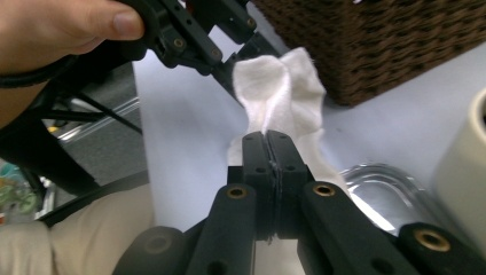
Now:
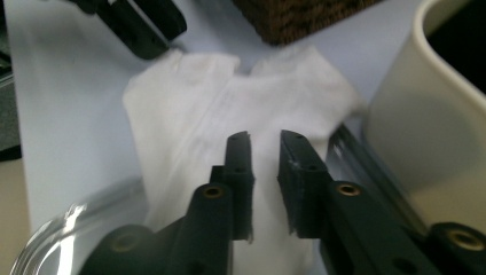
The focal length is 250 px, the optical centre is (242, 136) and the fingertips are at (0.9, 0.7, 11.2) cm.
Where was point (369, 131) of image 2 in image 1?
[439, 186]
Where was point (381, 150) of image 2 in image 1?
[453, 205]
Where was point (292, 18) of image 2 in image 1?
[361, 85]
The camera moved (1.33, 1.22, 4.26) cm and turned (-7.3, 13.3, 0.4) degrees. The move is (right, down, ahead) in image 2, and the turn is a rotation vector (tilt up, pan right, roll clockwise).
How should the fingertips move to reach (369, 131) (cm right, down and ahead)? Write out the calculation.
Same point in image 1: (439, 186)
Lens distortion: small
Without the rotation = (439, 186) rotated by (7.3, -13.3, -0.4) degrees = (356, 148)
Parallax in y = 148 - 131 = 17 px
Pixels from centre = 148 - 136 = 12 px
Depth = (focal length * move down - pixels from centre * move ahead) / parallax = (250 * 1.22 - 12 * 4.26) / 17 = (305 - 51.12) / 17 = 253.88 / 17 = 14.9 cm
Right of the camera = (x - centre x) * depth / focal length = (369 - 242) * 14.9 / 250 = 7.6 cm
Down from the camera = (y - centre y) * depth / focal length = (131 - 136) * 14.9 / 250 = -0.3 cm
Offset = (right, down, depth) - fingertips = (7.6, -0.3, 14.9) - (0.9, 0.7, 11.2) = (6.7, -1.0, 3.7) cm
Would closing now pinch that exact spot? no
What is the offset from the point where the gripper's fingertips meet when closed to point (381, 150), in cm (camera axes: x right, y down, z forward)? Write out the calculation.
Same point in image 1: (453, 205)
Lens distortion: small, but the shift is too small to rely on once the turn is undone
Estimated depth ≈ 13.6 cm
Right of the camera = (x - centre x) * depth / focal length = (381 - 242) * 13.6 / 250 = 7.6 cm
Down from the camera = (y - centre y) * depth / focal length = (150 - 136) * 13.6 / 250 = 0.8 cm
Offset = (right, down, depth) - fingertips = (7.6, 0.8, 13.6) - (0.9, 0.7, 11.2) = (6.7, 0.1, 2.4) cm
Would closing now pinch that exact spot? no
